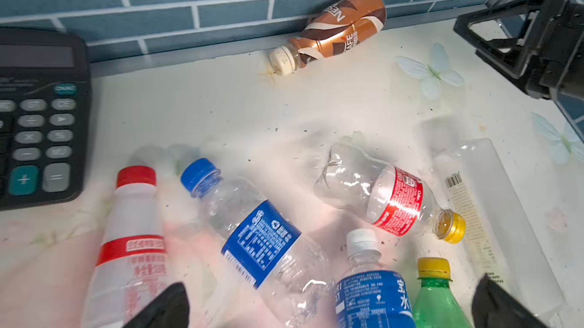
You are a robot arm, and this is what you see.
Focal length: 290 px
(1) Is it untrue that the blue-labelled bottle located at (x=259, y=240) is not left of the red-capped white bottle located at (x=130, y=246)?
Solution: no
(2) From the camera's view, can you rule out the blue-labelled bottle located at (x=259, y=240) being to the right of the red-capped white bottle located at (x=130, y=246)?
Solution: no
